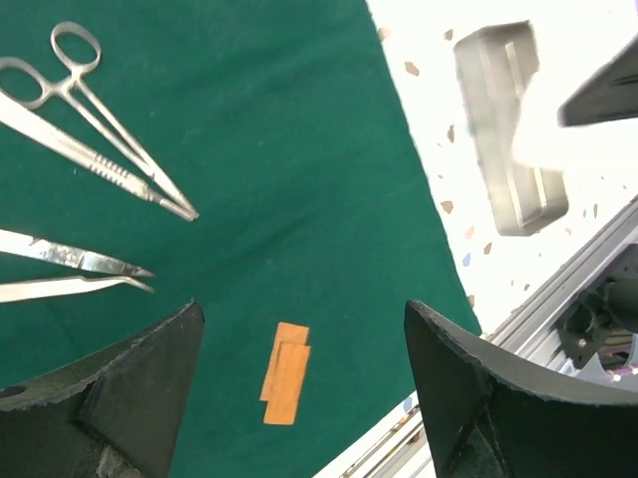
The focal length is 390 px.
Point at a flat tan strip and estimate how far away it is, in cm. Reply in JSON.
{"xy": [286, 371], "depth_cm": 28.4}
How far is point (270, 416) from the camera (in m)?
0.28
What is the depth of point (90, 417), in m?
0.07
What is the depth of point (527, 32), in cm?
38.1
